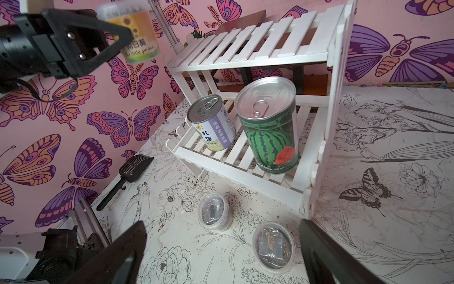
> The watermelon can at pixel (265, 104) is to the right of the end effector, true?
Yes
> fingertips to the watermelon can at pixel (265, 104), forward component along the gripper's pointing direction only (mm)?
129 mm.
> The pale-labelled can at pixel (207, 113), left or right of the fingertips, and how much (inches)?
Approximately 1.2 in left.
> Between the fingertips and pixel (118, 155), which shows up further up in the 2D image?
Pixel (118, 155) is further up in the 2D image.
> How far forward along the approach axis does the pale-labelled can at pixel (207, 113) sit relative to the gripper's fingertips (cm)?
21.9 cm ahead.
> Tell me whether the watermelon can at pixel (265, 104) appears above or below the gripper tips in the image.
In the image, the watermelon can at pixel (265, 104) is above the gripper tips.
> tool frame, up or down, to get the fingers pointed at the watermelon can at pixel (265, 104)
Go up.
